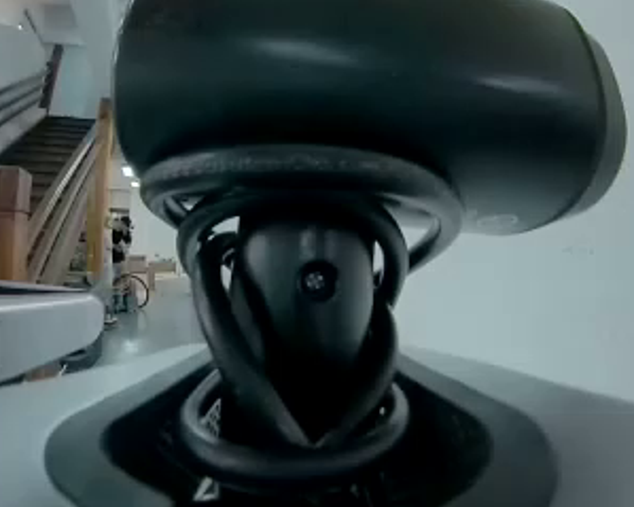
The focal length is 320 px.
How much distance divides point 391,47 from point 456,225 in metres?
0.06

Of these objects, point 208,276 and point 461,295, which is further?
point 461,295

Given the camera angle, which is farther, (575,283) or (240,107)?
(575,283)

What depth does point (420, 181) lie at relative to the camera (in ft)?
0.26

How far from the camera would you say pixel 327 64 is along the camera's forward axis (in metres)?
0.06

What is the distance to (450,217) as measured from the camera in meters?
0.09

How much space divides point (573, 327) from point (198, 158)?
0.74 metres

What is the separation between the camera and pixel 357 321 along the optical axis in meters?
0.09

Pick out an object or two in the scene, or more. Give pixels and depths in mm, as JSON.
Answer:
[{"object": "barrel", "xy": [355, 102], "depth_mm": 66}]

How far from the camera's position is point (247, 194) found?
76mm

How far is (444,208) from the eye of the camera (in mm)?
86

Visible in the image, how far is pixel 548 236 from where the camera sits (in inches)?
23.01

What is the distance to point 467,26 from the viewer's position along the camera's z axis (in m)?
0.06

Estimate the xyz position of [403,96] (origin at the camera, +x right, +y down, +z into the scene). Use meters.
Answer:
(0.021, -0.035, 0.066)

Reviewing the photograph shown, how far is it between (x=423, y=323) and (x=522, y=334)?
11.79 inches

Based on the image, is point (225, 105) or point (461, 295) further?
point (461, 295)

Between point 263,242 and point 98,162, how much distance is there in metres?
2.95

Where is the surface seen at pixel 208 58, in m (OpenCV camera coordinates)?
(-0.024, -0.042, 0.059)
